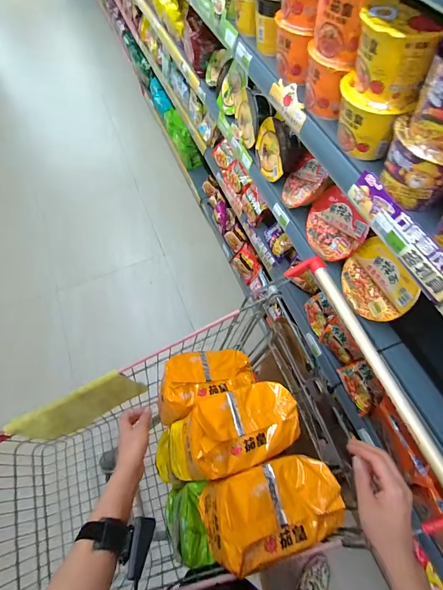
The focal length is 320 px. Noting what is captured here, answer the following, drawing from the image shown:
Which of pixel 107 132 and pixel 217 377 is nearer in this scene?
pixel 217 377

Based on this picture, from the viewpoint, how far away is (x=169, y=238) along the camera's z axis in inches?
68.20

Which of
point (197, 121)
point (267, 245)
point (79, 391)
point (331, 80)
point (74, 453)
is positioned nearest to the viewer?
point (331, 80)

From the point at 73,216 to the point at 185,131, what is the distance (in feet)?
2.467

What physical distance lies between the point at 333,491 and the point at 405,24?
0.705 metres

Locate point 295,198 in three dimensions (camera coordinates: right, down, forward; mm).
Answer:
(195, -254, 843)

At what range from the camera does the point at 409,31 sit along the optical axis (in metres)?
0.399

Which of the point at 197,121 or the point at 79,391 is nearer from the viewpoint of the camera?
the point at 79,391

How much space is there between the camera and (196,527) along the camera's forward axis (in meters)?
0.615

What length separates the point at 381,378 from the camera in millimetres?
585

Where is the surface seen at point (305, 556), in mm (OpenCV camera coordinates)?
(272, 846, 1078)

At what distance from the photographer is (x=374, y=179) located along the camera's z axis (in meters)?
0.547

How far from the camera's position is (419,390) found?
0.673 meters

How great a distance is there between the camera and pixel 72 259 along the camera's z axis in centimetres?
162.9

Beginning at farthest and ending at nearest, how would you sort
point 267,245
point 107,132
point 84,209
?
point 107,132 > point 84,209 > point 267,245

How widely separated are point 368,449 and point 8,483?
2.481ft

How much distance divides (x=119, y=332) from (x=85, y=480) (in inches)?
29.09

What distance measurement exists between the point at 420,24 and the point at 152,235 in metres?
1.432

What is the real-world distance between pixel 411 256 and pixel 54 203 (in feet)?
6.210

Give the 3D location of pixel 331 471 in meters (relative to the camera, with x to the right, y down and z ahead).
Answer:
(0.195, 0.312, 0.585)

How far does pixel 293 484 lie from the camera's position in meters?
0.578

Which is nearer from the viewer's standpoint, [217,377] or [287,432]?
[287,432]

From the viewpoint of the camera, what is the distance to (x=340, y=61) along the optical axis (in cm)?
53.6
